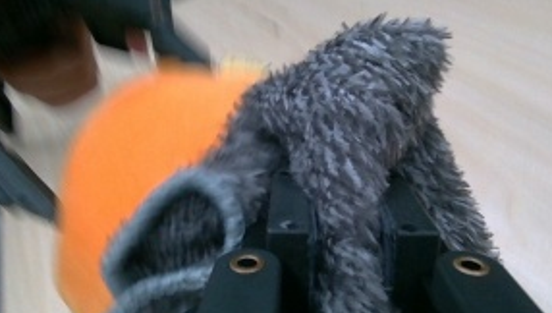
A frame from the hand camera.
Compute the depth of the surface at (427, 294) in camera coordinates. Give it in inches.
3 inches
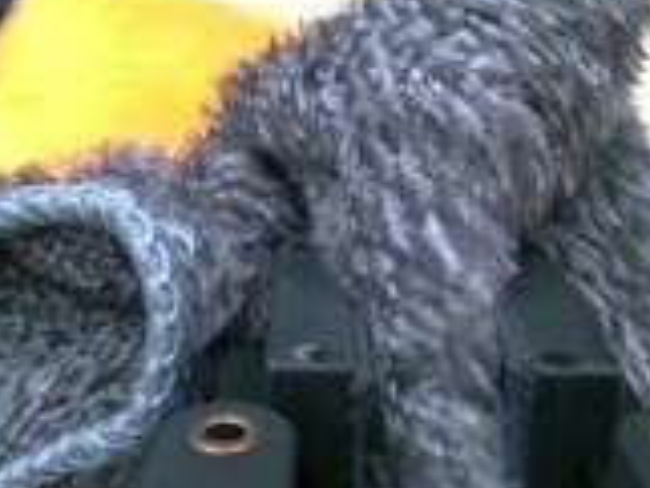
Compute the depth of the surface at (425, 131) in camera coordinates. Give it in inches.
3 inches
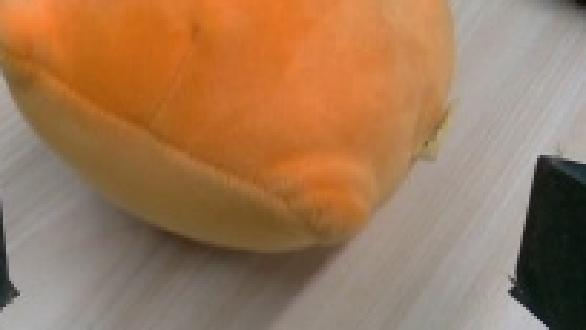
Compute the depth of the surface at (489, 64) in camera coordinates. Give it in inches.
11 inches
